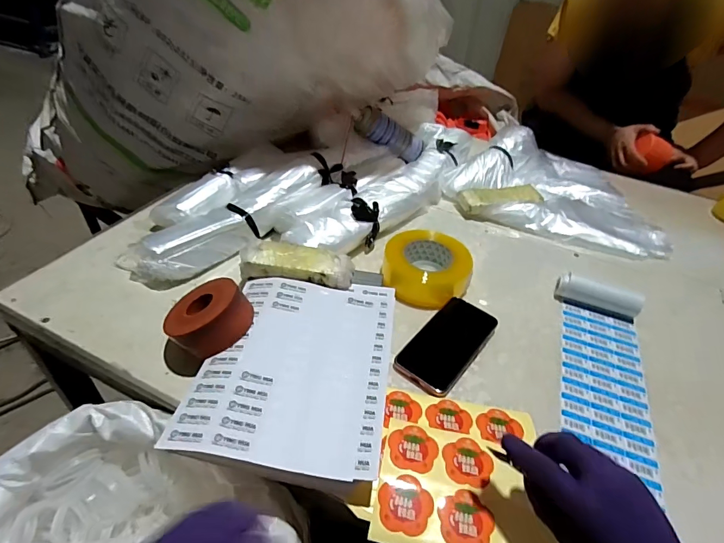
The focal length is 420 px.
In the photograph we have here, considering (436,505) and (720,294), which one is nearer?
(436,505)

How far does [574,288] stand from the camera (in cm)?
67.1

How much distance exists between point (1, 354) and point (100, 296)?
994 mm

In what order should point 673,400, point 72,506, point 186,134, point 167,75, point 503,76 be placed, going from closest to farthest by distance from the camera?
point 72,506 < point 673,400 < point 167,75 < point 186,134 < point 503,76

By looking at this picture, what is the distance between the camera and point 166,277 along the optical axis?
2.008 ft

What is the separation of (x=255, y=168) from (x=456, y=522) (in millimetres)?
664

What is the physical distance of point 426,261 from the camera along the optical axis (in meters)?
0.700

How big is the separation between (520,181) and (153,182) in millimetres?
818

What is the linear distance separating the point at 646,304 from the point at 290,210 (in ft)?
1.972

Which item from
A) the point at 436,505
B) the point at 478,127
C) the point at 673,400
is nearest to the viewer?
the point at 436,505

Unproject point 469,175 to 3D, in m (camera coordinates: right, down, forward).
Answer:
(0.227, -0.202, 0.890)

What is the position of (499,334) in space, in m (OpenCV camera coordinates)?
(0.197, 0.090, 0.605)

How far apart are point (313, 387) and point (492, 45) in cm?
266.4

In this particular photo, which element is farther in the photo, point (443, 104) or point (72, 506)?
point (443, 104)

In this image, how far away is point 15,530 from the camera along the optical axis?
43.7cm

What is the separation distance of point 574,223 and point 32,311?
879 mm

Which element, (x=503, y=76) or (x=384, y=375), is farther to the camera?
(x=503, y=76)

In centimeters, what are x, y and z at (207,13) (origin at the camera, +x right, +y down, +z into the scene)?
(-25.6, -43.0, 70.3)

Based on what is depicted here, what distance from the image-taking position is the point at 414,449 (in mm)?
462

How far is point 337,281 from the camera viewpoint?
1.968ft

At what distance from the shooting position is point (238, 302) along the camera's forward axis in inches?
20.45

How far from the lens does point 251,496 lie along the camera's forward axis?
44.9 cm

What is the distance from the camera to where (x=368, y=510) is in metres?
0.418
